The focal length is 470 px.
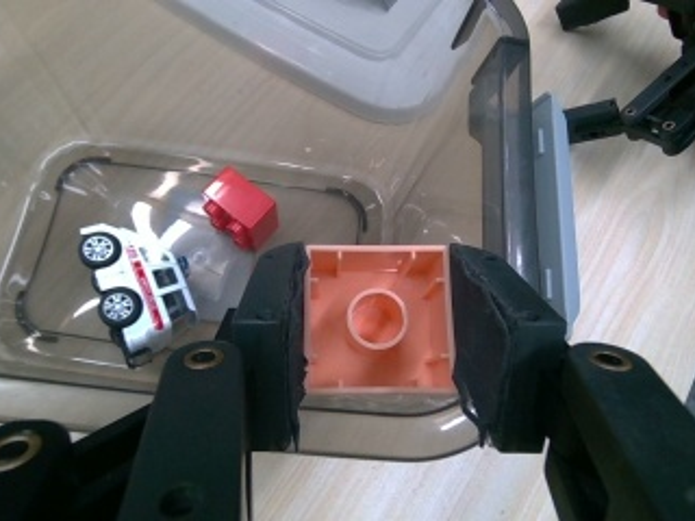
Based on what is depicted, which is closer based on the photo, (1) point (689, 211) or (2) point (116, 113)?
(2) point (116, 113)

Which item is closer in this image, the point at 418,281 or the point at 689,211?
the point at 418,281

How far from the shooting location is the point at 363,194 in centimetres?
27.3

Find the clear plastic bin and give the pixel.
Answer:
(515, 163)

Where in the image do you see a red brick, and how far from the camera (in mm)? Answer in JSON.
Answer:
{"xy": [239, 205], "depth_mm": 228}

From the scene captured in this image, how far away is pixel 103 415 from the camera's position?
3.86 inches

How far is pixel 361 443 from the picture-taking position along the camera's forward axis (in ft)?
0.360

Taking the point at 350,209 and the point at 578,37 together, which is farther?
the point at 578,37

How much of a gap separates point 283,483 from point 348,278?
14.8cm

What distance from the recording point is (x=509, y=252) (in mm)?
135

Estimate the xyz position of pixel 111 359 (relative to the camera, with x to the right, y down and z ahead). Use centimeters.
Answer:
(-11.7, 4.9, 22.9)

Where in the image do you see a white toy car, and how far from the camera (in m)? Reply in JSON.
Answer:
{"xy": [135, 281], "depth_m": 0.200}

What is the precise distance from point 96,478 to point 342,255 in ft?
0.211

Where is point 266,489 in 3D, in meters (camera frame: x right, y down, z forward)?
(-0.038, 0.108, 0.219)

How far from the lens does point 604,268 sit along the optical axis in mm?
277

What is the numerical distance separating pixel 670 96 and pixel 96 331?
1.055 feet

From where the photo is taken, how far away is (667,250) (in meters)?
0.285

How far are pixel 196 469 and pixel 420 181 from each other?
7.64 inches

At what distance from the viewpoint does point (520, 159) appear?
145 millimetres

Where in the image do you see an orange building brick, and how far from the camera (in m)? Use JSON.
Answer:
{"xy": [378, 322], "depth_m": 0.111}

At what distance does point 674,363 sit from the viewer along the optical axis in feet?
0.860
